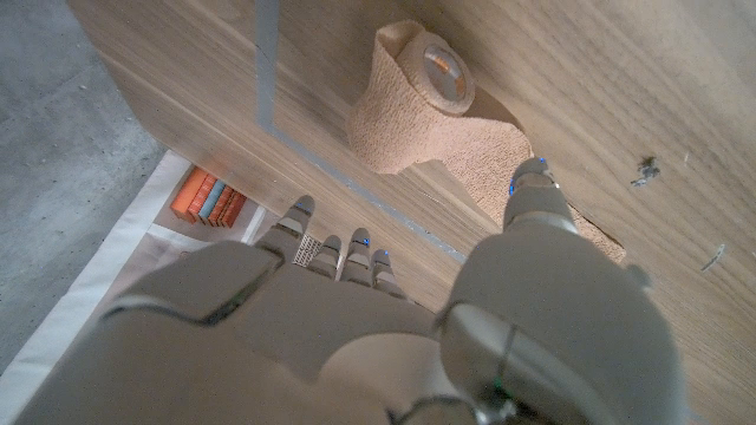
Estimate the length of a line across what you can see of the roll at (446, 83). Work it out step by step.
Actual size ≈ 4.5 cm
Edges: (408, 42), (468, 106)
Size in pixels = √((468 - 408)² + (106 - 42)²) = 88 px
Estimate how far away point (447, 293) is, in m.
0.474
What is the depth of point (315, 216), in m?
0.441
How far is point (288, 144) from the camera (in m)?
0.307
